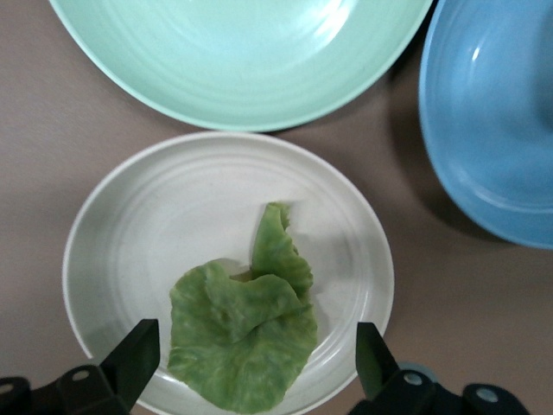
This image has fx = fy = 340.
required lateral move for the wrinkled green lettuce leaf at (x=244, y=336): left
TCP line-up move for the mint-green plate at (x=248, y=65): left: 7 millimeters / up: 140 millimeters
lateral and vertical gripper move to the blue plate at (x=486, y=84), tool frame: right: 131 millimeters / up: 133 millimeters
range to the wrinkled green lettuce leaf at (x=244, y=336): 224 millimeters
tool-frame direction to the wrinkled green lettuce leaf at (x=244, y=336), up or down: down
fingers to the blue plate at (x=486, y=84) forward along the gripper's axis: 40 millimeters
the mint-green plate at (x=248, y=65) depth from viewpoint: 184 millimeters
